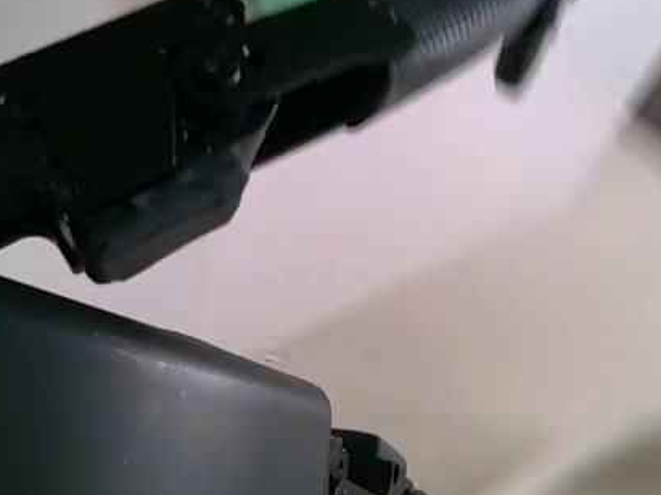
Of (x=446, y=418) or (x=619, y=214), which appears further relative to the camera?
(x=619, y=214)

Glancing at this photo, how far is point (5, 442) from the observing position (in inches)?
2.13

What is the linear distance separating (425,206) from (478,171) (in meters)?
0.066

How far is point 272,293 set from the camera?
618 millimetres

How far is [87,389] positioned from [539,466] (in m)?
0.713

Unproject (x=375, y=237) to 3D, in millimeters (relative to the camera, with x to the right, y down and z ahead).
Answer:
(44, -11, 648)

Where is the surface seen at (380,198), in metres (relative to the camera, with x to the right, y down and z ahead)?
(0.045, -0.046, 0.592)

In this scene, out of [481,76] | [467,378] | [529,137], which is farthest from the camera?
[467,378]

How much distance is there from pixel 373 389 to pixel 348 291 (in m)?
0.153

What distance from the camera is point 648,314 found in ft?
2.859

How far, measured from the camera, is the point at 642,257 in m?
0.913

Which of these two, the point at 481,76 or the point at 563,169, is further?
the point at 563,169

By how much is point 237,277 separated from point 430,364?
13.79 inches

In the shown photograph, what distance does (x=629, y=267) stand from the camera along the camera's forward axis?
906mm

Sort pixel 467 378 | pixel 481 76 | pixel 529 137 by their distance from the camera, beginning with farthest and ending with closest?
pixel 467 378
pixel 529 137
pixel 481 76

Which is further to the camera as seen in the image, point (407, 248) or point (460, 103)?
point (407, 248)

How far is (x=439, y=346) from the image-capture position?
0.830 metres

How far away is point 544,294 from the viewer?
0.883m

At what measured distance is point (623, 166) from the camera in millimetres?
991

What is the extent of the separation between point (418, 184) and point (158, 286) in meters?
0.265

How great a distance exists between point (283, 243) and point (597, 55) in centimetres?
34.7

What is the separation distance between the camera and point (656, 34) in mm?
651

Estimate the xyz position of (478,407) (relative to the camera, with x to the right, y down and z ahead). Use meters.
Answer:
(0.181, 0.197, 0.799)
